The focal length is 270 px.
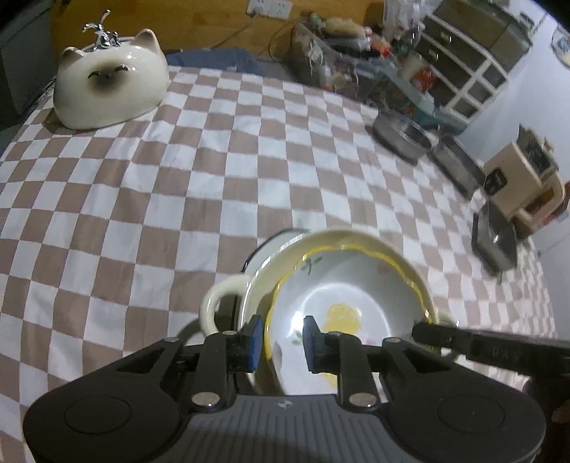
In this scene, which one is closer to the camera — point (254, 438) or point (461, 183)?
point (254, 438)

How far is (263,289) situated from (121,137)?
0.27 meters

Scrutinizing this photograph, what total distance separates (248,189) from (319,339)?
216 mm

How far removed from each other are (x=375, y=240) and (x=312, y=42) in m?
0.89

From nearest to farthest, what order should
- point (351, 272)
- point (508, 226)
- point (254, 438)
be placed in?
point (254, 438)
point (351, 272)
point (508, 226)

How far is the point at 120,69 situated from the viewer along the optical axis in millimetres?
210

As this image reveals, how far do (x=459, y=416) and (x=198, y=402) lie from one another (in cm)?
6.5

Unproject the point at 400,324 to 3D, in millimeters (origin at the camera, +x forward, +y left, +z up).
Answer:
(227, -109, -58)

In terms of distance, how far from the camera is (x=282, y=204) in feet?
0.95

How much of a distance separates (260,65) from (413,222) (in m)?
0.87

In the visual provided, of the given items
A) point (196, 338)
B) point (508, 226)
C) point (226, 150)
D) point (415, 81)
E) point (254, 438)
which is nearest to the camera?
point (254, 438)

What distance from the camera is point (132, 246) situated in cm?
22.1

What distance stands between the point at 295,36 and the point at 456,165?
828 mm

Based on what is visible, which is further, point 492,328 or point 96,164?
point 492,328

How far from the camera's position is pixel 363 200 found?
33.4cm

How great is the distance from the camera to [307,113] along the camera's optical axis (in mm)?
387

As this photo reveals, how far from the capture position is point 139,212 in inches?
9.28

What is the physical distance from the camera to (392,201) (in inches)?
13.96

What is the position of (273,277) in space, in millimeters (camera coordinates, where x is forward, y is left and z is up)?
(190, 8, -11)

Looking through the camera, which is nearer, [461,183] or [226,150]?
[226,150]

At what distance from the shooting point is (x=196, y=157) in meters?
0.28

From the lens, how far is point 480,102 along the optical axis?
62.8 cm

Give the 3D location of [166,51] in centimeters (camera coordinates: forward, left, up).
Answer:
(69.1, 44.0, 78.8)
